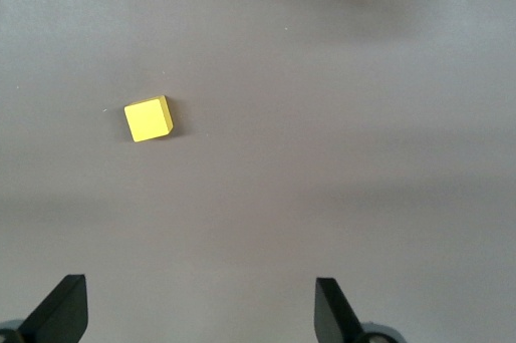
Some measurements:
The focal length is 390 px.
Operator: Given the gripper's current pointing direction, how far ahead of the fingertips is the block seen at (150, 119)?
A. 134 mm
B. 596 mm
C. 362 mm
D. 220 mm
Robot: C
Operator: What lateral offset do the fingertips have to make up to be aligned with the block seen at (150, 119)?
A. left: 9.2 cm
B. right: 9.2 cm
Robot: A
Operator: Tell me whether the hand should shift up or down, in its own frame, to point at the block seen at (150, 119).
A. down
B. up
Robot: B
